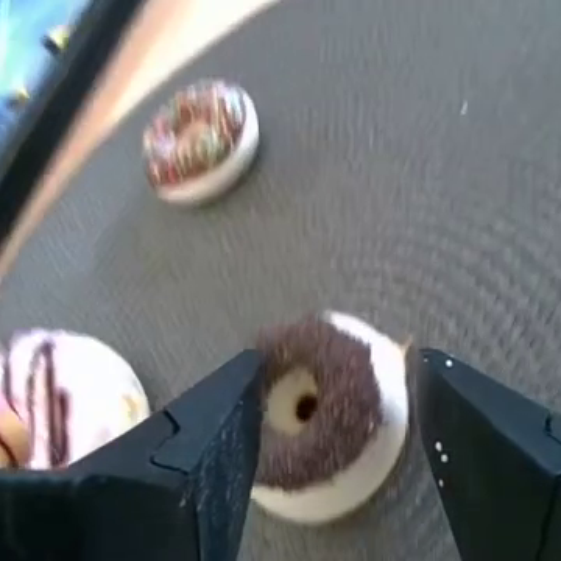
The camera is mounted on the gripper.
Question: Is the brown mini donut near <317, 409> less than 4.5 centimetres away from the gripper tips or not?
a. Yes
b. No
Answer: a.

